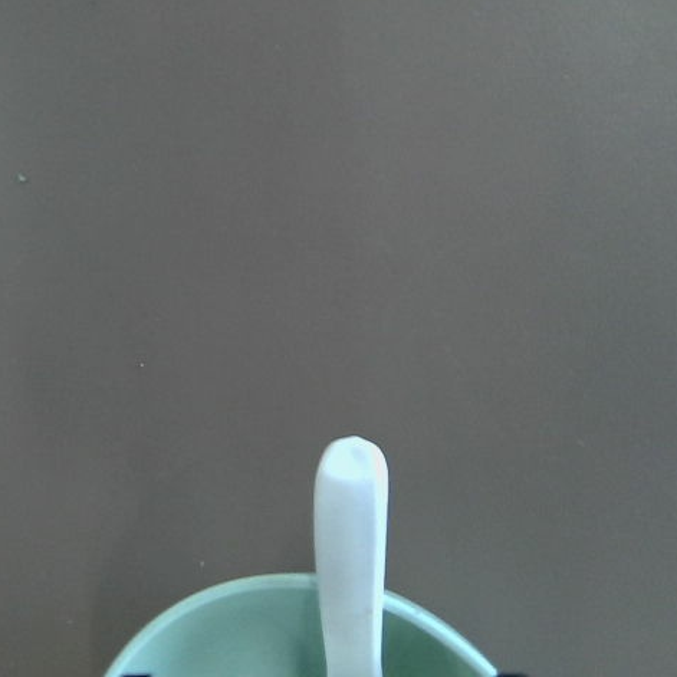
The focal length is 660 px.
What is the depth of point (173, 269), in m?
0.253
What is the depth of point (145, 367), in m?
0.252
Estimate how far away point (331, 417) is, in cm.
23.1
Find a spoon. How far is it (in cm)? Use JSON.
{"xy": [352, 482], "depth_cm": 21.9}
